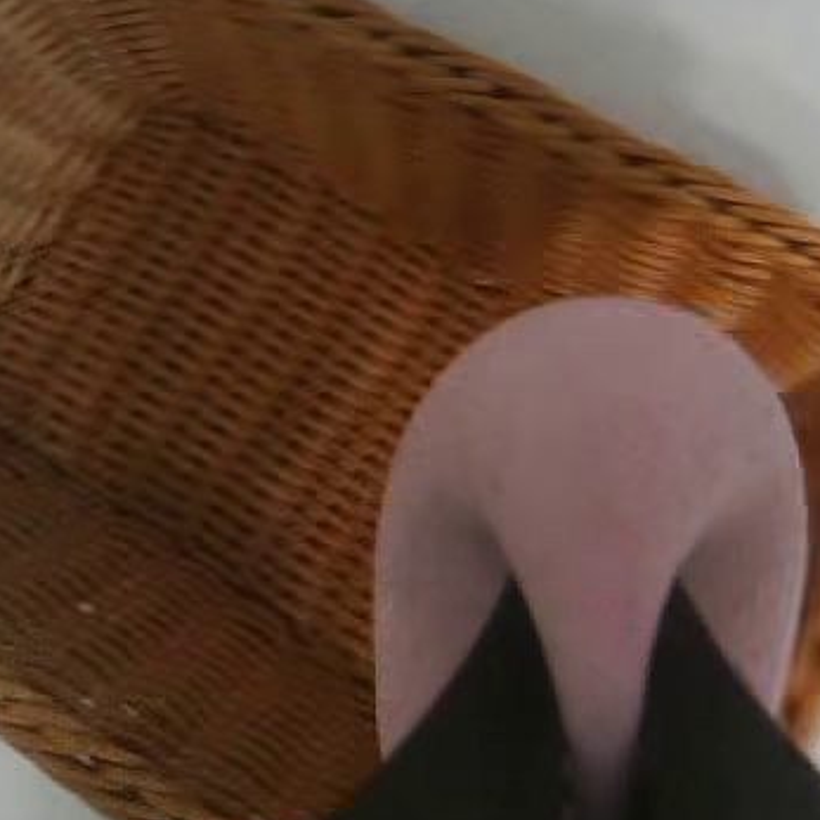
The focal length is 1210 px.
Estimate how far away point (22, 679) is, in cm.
26.4
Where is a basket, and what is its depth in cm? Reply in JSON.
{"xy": [135, 332], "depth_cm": 35.3}
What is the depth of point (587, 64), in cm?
36.9
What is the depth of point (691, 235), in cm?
28.7
